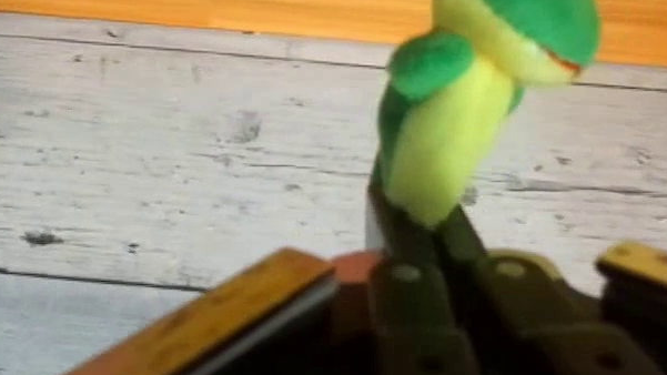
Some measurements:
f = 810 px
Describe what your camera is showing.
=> A green and yellow plush toy is held between dark gripper fingers above a whitewashed plank-patterned surface, with an orange-brown wooden strip along the top.
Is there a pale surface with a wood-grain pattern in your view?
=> Yes, there is.
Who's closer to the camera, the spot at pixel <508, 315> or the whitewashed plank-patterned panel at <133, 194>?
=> spot at pixel <508, 315>
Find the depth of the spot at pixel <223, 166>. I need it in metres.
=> 0.291
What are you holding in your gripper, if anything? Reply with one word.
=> Toy
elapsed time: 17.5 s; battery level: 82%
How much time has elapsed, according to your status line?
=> 17.5 s
